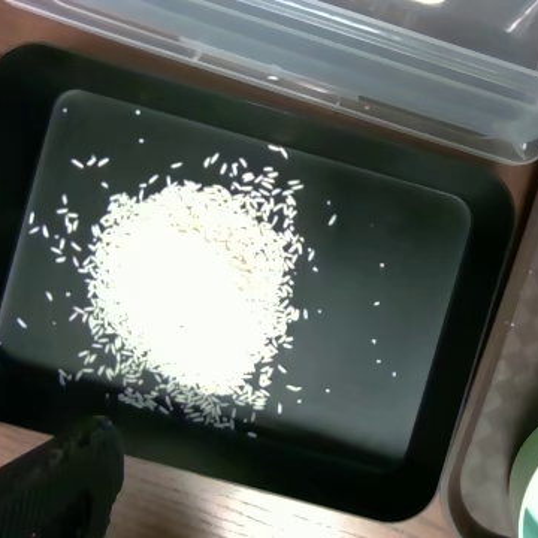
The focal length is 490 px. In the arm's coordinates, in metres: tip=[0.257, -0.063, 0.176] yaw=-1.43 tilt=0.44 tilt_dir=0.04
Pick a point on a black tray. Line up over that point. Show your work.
Black tray: pixel (422, 269)
Going straight down, the gripper lands at: (318, 324)
Offset right in the image ≈ 0.059 m
Offset up in the image ≈ 0.032 m
Image right, in the arm's axes = (cos(yaw), sin(yaw)) = (cos(-1.43), sin(-1.43)) = (0.140, -0.990)
Image up, in the arm's axes = (-sin(yaw), cos(yaw)) = (0.990, 0.140)
Move = offset right × image right + offset up × image up = 0.059 × (0.140, -0.990) + 0.032 × (0.990, 0.140) = (0.040, -0.054) m
New position = tip + move = (0.257, -0.063) + (0.040, -0.054) = (0.297, -0.117) m
Length of the move = √(0.040² + (-0.054)²) = 0.067 m
Already lined up (within 0.02 m)? 0.067 ≥ 0.02, so no
